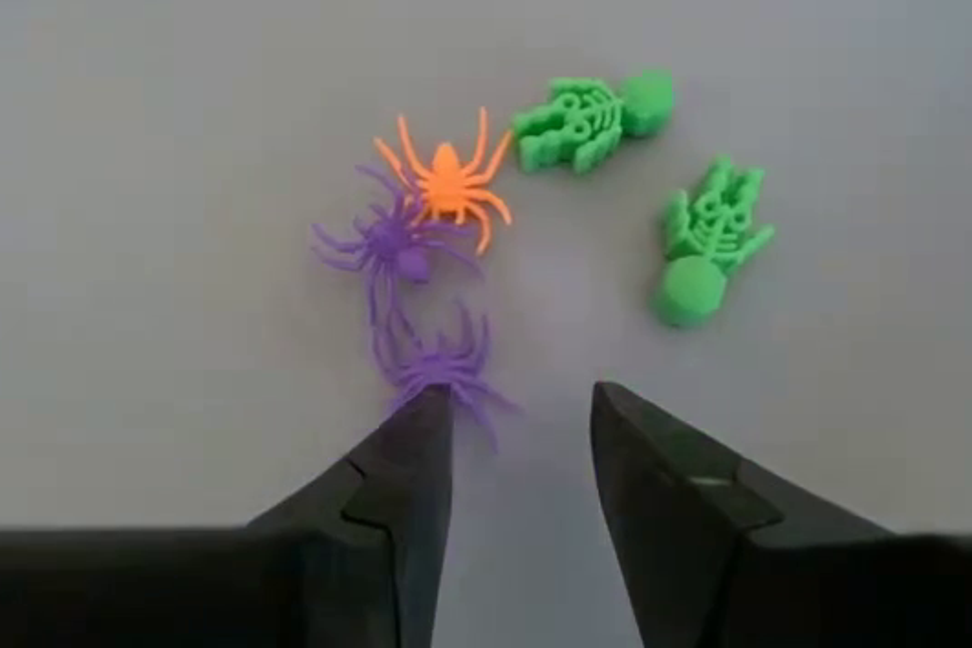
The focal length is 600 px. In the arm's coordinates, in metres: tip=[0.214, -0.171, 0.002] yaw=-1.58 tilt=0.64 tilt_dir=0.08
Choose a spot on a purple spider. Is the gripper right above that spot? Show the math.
Purple spider: pixel (432, 359)
Spot straight below the gripper: (523, 420)
Gap right in the picture ≈ -0.018 m
Gap up in the picture ≈ 0.012 m
Picture right, in the arm's axes = (cos(yaw), sin(yaw)) = (cos(-1.58), sin(-1.58)) = (-0.009, -1.000)
Picture up, in the arm's axes = (-sin(yaw), cos(yaw)) = (1.000, -0.009)
Move = gap right × picture right + gap up × picture up = -0.018 × (-0.009, -1.000) + 0.012 × (1.000, -0.009) = (0.012, 0.018) m
Goal = tip + move = (0.214, -0.171) + (0.012, 0.018) = (0.226, -0.153) m
Distance to move = √(0.012² + 0.018²) = 0.022 m
Lined up (within 0.02 m)? 0.022 ≥ 0.02, so no
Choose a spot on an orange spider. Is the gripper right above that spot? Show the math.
Orange spider: pixel (443, 178)
Spot straight below the gripper: (523, 420)
Gap right in the picture ≈ -0.016 m
Gap up in the picture ≈ 0.050 m
Picture right, in the arm's axes = (cos(yaw), sin(yaw)) = (cos(-1.58), sin(-1.58)) = (-0.009, -1.000)
Picture up, in the arm's axes = (-sin(yaw), cos(yaw)) = (1.000, -0.009)
Move = gap right × picture right + gap up × picture up = -0.016 × (-0.009, -1.000) + 0.050 × (1.000, -0.009) = (0.050, 0.016) m
Goal = tip + move = (0.214, -0.171) + (0.050, 0.016) = (0.264, -0.155) m
Distance to move = √(0.050² + 0.016²) = 0.052 m
Lined up (within 0.02 m)? 0.052 ≥ 0.02, so no
